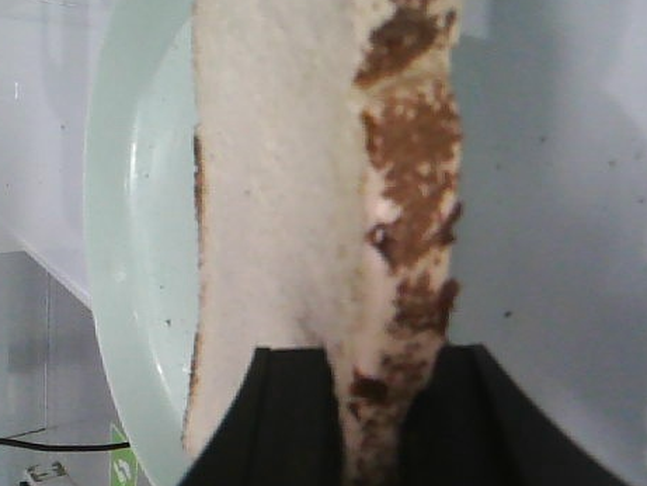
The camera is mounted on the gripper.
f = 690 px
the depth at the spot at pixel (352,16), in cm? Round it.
Roughly 9 centimeters from the viewpoint.
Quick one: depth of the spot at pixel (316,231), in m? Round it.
It's roughly 0.12 meters from the lens.
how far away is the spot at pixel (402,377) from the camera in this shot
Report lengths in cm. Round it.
The spot at pixel (402,377) sits about 10 centimeters away.
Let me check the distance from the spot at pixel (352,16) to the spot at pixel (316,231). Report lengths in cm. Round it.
About 4 centimeters, straight-line.
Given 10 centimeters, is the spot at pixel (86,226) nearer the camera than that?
no
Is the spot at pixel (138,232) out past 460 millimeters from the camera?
no
